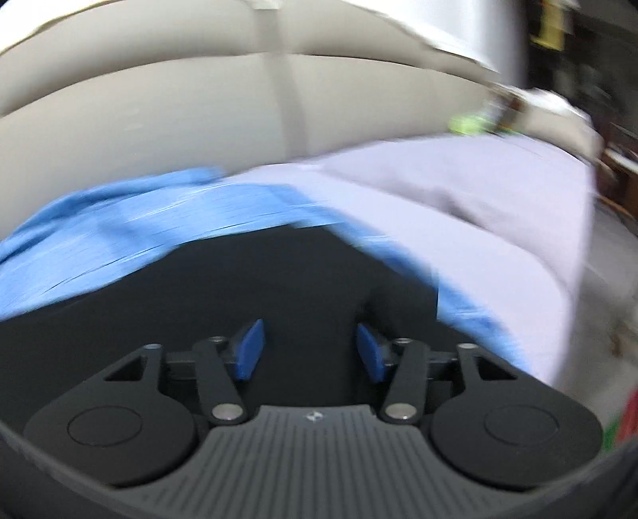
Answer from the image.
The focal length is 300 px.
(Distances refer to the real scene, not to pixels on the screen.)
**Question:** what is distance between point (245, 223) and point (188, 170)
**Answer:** 22.0 centimetres

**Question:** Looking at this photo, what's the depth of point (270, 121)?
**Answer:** 49.3 centimetres

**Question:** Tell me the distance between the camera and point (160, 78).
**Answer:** 35.3 centimetres

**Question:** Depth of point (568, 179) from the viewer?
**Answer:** 45.7 centimetres

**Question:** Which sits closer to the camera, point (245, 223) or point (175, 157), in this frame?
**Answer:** point (245, 223)

